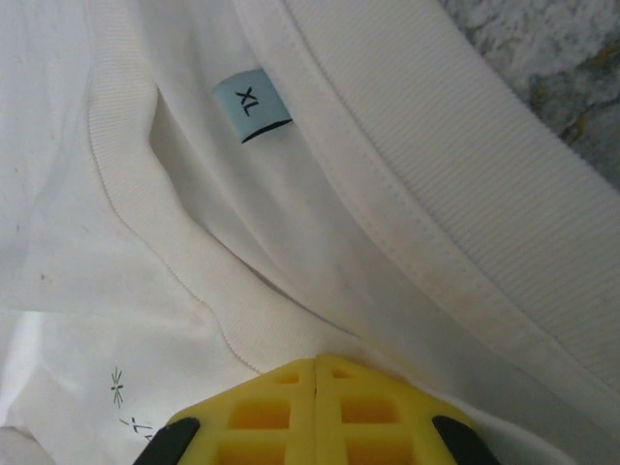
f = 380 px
Prompt: Tell me how wide the pale blue size tag @ (255, 108) is. In inches, please.
Response: 0.5 in

Prompt: When you look at this picture and think about how far things are from the camera, which would you say is nearer, the cloth @ (181, 261) or the pale blue size tag @ (255, 108)?
A) the cloth
B) the pale blue size tag
Response: B) the pale blue size tag

